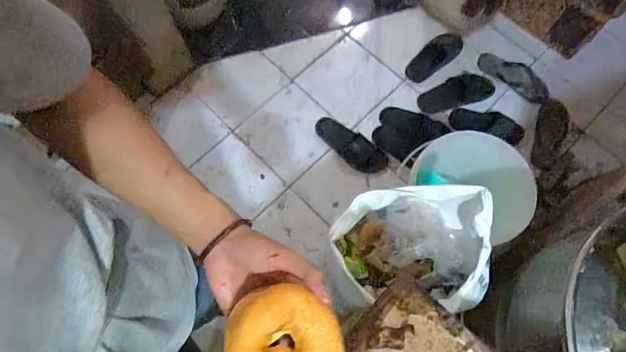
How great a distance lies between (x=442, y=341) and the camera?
559 mm

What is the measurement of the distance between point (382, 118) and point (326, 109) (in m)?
0.223

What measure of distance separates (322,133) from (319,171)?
14.1 centimetres

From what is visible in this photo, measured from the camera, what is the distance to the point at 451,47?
1.714 meters

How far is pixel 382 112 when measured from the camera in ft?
5.335

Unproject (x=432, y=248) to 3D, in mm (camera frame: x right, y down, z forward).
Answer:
(268, 164, 936)

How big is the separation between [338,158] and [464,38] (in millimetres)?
742

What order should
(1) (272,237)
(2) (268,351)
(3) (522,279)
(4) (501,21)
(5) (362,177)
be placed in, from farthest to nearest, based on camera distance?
(4) (501,21) > (5) (362,177) > (3) (522,279) > (1) (272,237) > (2) (268,351)

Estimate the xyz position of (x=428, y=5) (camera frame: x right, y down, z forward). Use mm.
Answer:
(461, -681, 1665)

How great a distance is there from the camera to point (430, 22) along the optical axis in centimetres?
168.8

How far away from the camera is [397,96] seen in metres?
1.636

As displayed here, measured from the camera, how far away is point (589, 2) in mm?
1536

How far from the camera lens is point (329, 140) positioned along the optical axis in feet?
5.039

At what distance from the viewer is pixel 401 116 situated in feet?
5.310

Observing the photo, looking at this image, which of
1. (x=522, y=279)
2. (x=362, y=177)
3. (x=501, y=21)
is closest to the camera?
(x=522, y=279)

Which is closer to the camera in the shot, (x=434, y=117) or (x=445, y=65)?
(x=434, y=117)

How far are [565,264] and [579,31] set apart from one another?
1.119 metres

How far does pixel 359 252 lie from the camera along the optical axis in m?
0.942

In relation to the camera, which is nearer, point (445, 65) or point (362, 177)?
point (362, 177)

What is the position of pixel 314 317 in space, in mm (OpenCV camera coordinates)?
(1, 118, 349)

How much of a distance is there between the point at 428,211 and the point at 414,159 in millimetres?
415

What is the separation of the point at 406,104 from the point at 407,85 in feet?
0.257
